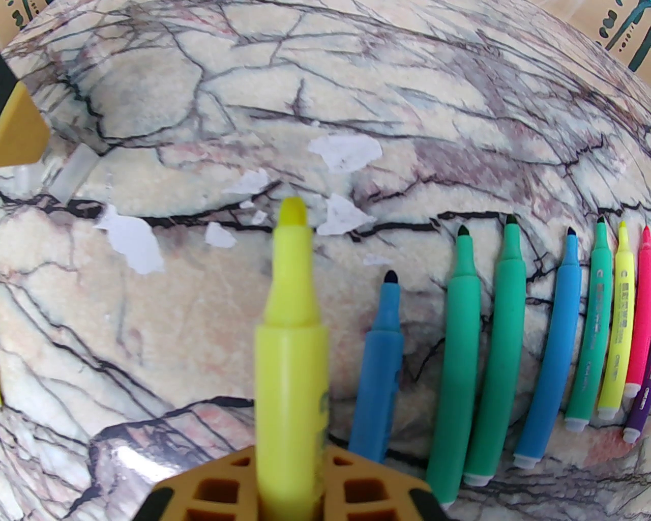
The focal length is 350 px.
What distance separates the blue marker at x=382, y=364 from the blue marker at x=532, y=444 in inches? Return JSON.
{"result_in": 3.2}
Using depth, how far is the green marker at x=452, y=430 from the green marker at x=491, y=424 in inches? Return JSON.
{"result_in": 0.7}
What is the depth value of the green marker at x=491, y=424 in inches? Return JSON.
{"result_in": 4.1}
